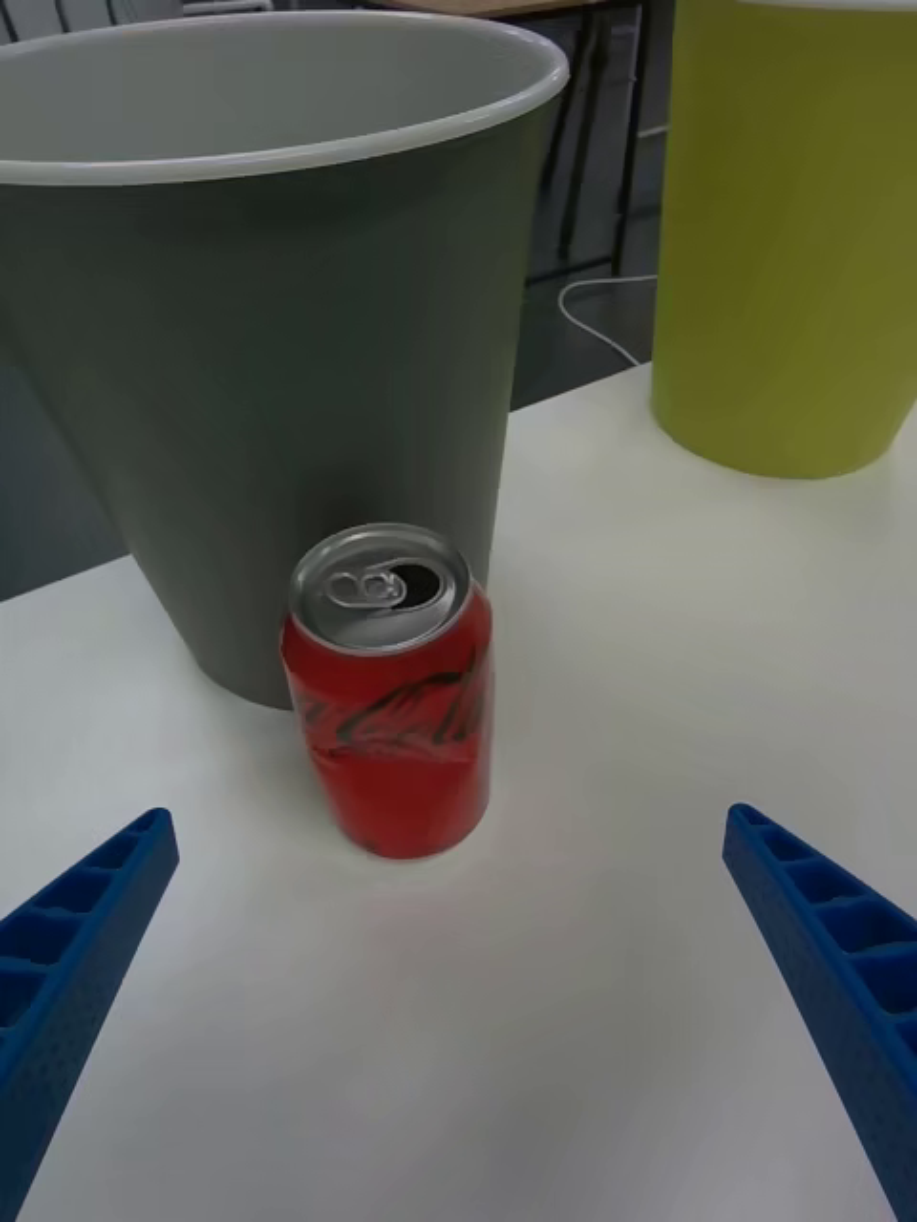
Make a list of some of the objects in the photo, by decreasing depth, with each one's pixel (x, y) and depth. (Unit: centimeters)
1. yellow-green bucket: [786, 321], 38.6 cm
2. red soda can: [386, 634], 20.9 cm
3. dark green bucket: [262, 275], 18.5 cm

